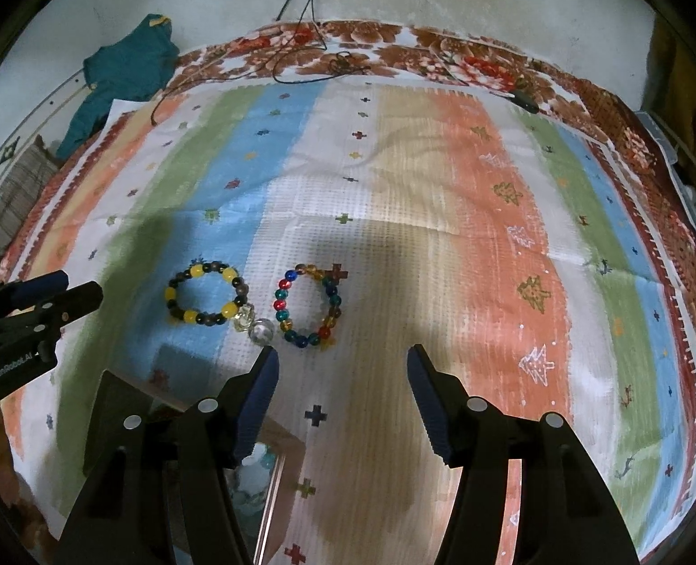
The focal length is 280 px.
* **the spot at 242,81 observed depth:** 18.1 in
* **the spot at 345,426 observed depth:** 6.7 in
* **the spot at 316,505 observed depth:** 5.5 in
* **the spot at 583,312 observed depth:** 8.0 in
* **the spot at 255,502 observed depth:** 5.4 in
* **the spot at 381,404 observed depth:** 7.0 in
